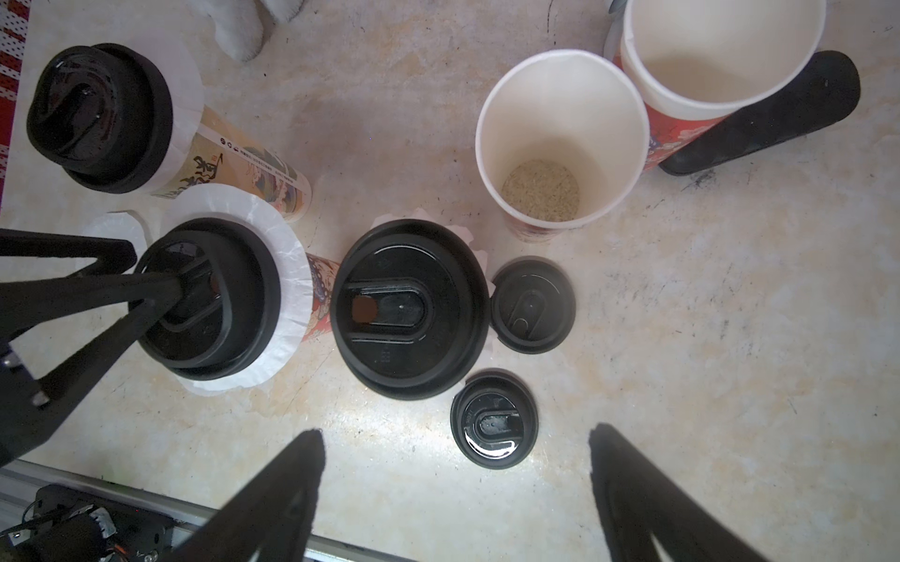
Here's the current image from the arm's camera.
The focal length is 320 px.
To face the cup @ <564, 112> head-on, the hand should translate 6.7 cm right and 8.6 cm up.
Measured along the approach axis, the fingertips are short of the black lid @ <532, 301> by 21.0 cm.
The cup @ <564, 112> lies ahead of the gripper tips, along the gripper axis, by 15.7 cm.
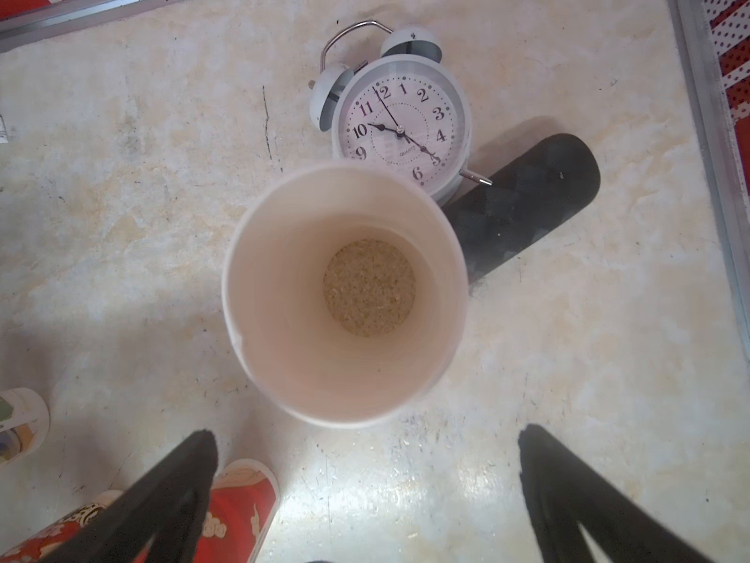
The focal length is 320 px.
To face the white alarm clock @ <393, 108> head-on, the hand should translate 2.0 cm right and 8.7 cm up.
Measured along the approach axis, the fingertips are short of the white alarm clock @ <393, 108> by 20.3 cm.
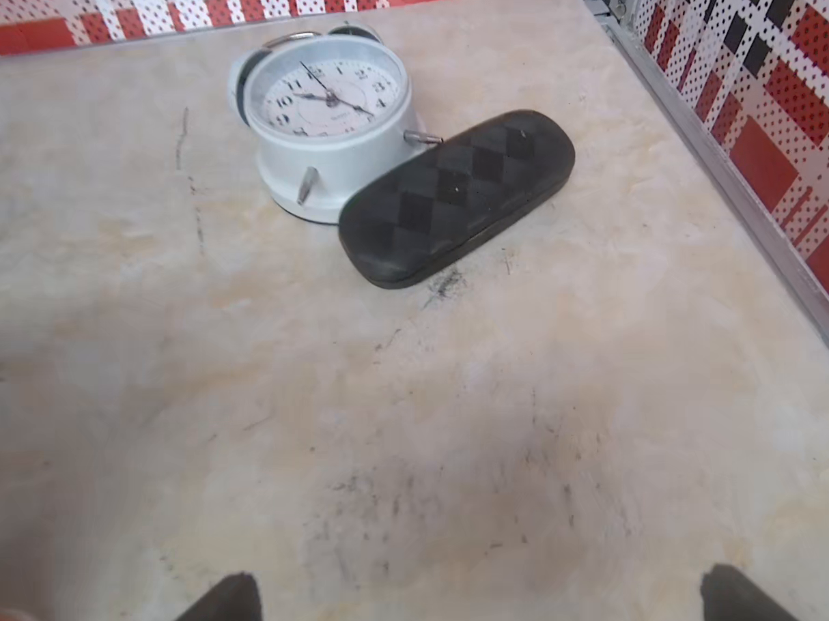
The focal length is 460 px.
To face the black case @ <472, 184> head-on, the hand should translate 0.4 cm left and 4.7 cm up.
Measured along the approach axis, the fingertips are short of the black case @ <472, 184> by 22.7 cm.
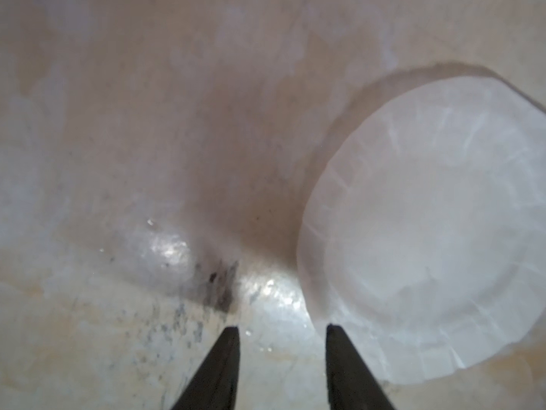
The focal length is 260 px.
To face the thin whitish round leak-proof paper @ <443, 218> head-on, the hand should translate 6.6 cm right and 3.2 cm up.
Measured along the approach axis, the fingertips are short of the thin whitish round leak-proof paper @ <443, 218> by 2.7 cm.
